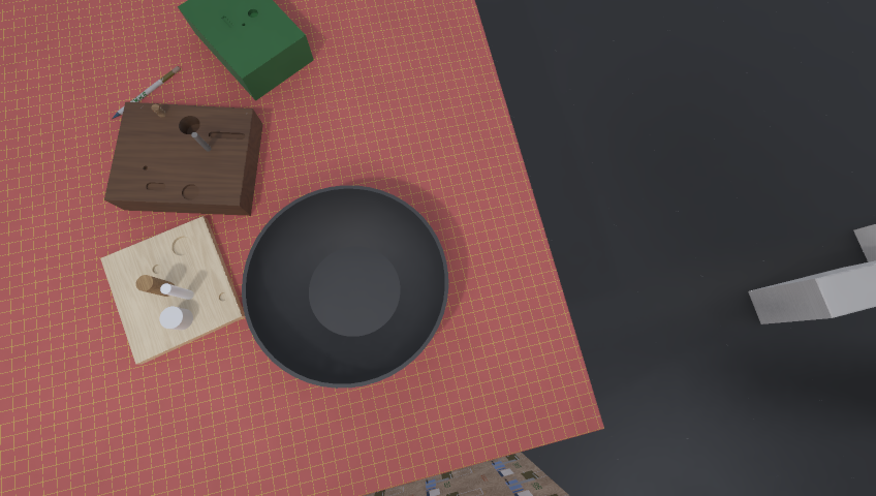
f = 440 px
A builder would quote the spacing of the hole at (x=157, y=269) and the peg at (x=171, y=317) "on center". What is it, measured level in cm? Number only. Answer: 8.1
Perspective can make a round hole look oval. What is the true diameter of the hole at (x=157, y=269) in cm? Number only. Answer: 1.3
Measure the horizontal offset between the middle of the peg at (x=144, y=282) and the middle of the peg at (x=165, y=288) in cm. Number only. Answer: 3.1
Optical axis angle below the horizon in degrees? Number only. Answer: 76
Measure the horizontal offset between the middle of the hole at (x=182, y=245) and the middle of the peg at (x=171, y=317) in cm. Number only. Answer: 10.3
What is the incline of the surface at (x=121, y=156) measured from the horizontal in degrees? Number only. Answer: 0
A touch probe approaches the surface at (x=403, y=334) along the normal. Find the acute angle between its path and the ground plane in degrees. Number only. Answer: 45
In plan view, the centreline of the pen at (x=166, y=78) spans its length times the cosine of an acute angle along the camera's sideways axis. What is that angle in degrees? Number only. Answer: 47
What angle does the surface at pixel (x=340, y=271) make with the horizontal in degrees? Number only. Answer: 0
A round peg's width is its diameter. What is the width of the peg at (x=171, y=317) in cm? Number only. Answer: 2.9
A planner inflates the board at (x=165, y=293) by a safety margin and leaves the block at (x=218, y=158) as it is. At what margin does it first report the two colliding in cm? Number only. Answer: 0.8
